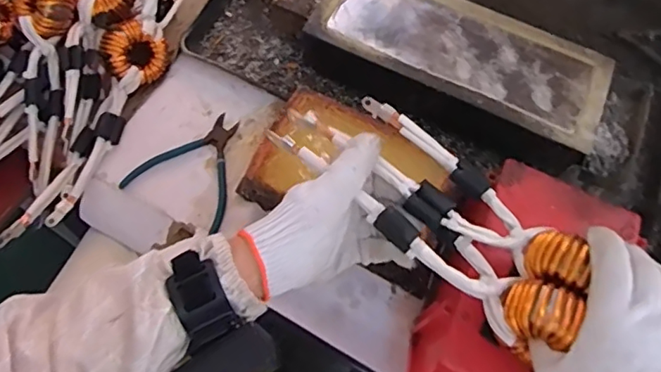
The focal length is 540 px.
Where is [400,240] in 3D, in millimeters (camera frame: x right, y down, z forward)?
(53, 40, 422)

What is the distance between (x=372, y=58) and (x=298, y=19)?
0.376 feet

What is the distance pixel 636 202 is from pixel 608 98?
12.6 centimetres

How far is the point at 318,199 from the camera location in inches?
16.00

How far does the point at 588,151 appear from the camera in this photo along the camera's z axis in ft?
1.895

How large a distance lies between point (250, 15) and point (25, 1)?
0.278m

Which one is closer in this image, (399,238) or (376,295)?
(399,238)

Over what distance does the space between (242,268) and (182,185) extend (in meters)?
0.255

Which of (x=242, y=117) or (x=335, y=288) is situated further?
(x=242, y=117)

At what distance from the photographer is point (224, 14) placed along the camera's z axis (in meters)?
0.712

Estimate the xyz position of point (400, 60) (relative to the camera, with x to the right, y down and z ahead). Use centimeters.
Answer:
(7.9, -14.5, 60.6)

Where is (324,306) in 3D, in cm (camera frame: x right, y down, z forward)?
(-0.7, 12.0, 56.9)

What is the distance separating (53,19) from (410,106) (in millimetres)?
435

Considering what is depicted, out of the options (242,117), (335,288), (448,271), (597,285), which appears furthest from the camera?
(242,117)

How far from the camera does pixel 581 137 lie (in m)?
0.580

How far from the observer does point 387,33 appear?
0.619 m

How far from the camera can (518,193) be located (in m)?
0.514

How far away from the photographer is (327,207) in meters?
0.407

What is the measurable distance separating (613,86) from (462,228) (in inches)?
13.40

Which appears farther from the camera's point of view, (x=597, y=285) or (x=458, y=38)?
(x=458, y=38)

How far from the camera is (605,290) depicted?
372 mm

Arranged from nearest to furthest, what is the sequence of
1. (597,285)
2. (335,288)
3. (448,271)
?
1. (597,285)
2. (448,271)
3. (335,288)

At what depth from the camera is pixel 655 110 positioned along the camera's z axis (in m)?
0.690
